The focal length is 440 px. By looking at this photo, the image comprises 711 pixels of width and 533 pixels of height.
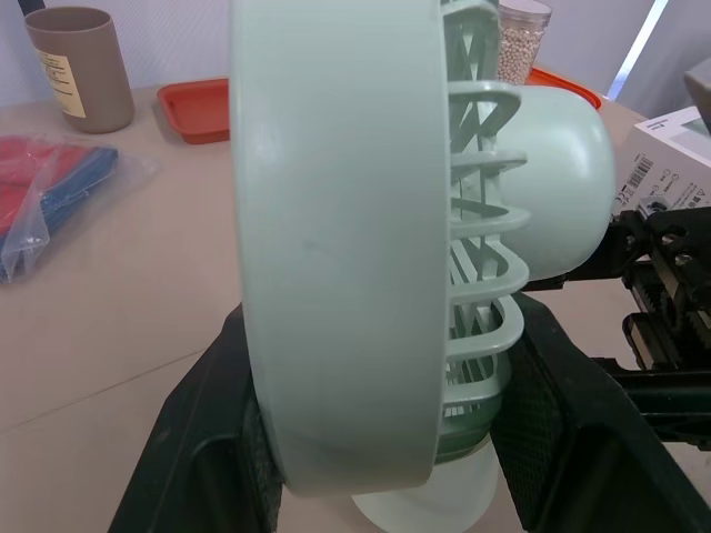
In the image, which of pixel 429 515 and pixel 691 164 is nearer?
pixel 429 515

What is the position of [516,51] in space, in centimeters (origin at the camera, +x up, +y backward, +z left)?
(21.0, -43.0, -15.6)

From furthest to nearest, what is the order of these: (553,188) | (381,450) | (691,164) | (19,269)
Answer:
(691,164)
(19,269)
(553,188)
(381,450)

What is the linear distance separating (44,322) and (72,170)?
0.447 feet

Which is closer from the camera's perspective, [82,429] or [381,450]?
[381,450]

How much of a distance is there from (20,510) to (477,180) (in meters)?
0.263

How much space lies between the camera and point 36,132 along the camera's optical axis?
1.399 ft

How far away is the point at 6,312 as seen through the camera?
0.931ft

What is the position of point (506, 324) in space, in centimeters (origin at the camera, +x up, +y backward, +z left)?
(-0.9, -6.6, -2.2)

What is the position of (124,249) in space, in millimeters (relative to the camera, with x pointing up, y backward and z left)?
(12, -336, 180)

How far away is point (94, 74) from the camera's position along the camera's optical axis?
0.398m

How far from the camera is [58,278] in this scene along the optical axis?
1.015 ft

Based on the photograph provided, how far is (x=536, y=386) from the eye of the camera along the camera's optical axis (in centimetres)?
6.3

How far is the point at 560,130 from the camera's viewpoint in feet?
0.292

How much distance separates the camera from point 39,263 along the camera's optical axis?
0.317m

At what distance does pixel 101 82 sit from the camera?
40.8 centimetres

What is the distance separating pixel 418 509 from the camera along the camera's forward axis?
0.709 feet

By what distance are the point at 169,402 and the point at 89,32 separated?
1.428 feet

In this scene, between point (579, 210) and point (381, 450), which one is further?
point (579, 210)

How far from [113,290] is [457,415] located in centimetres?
30.3

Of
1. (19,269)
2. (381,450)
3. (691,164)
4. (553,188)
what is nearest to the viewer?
(381,450)

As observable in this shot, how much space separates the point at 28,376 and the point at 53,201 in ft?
0.452

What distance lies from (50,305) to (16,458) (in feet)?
0.343
